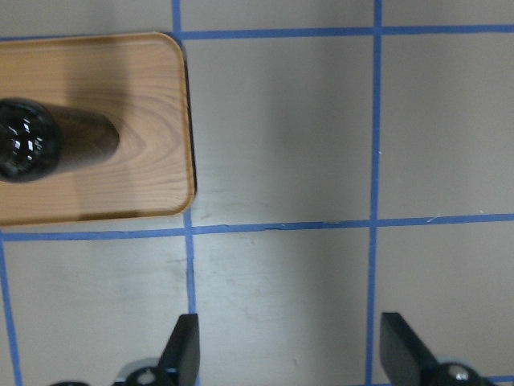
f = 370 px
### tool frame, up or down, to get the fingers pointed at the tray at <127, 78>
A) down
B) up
B

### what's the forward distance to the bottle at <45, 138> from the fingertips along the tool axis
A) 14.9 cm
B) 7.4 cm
A

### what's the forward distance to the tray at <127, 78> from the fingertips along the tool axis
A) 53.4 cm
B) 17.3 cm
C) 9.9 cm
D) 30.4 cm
D

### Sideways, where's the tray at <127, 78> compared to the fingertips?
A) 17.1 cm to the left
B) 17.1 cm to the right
A

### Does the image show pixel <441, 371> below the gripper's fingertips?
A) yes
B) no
A

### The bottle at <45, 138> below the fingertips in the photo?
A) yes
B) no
B

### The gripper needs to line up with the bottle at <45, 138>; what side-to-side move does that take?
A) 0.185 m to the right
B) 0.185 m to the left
B

